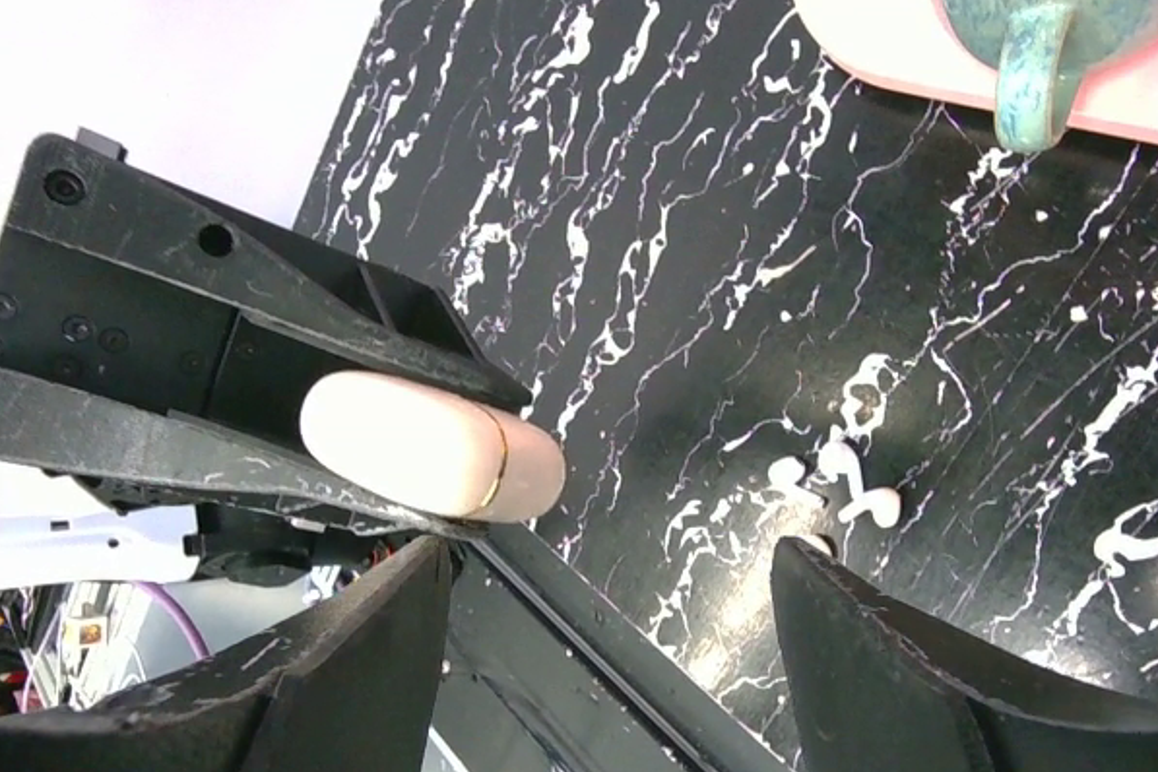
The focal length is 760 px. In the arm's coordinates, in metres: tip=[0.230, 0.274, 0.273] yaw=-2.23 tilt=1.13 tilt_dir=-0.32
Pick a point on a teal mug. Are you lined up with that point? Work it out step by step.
Teal mug: at (1042, 30)
Spot straight below the gripper: (930, 554)
Gap right in the picture ≈ 0.074 m
Gap up in the picture ≈ 0.174 m
Picture right, in the arm's axes = (cos(yaw), sin(yaw)) = (cos(-2.23), sin(-2.23)) = (-0.612, -0.790)
Picture up, in the arm's axes = (-sin(yaw), cos(yaw)) = (0.790, -0.612)
Move = gap right * picture right + gap up * picture up = 0.074 * (-0.612, -0.790) + 0.174 * (0.790, -0.612) = (0.092, -0.165) m
Goal = tip + move = (0.230, 0.274) + (0.092, -0.165) = (0.322, 0.109) m
Length of the move = sqrt(0.092^2 + (-0.165)^2) = 0.189 m
Lined up (within 0.02 m)? 0.189 >= 0.02, so no
